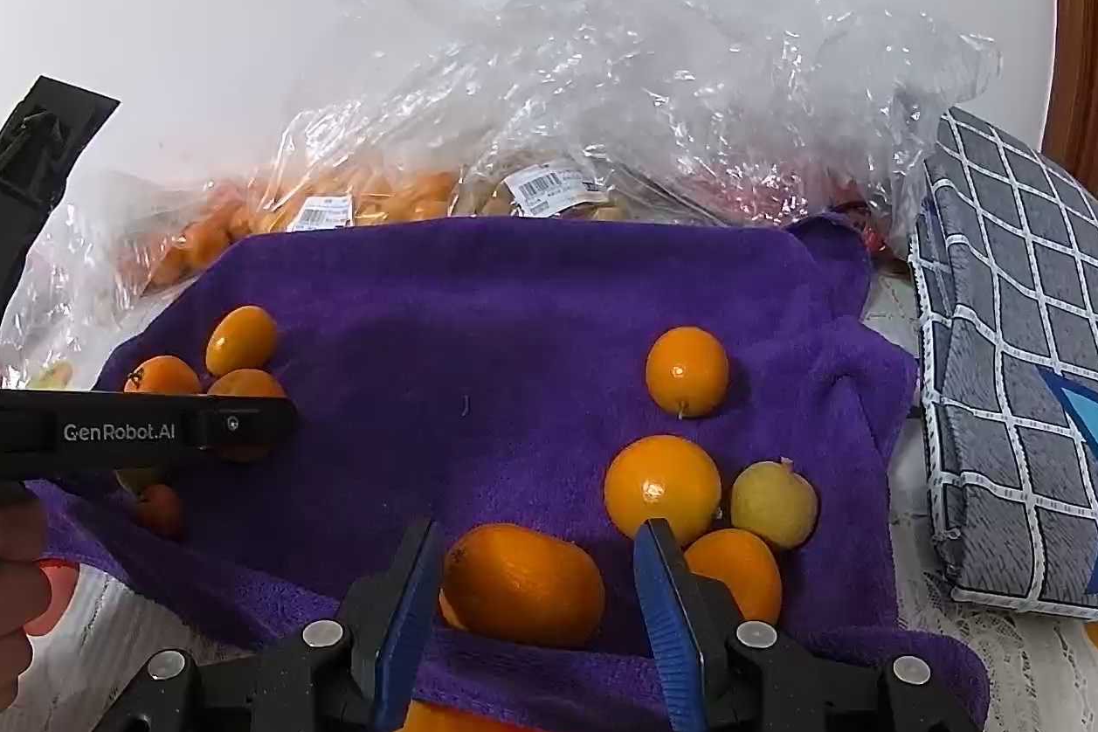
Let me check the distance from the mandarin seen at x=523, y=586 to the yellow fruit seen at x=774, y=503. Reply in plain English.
7.6cm
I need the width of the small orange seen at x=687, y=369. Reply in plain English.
About 3.1cm.
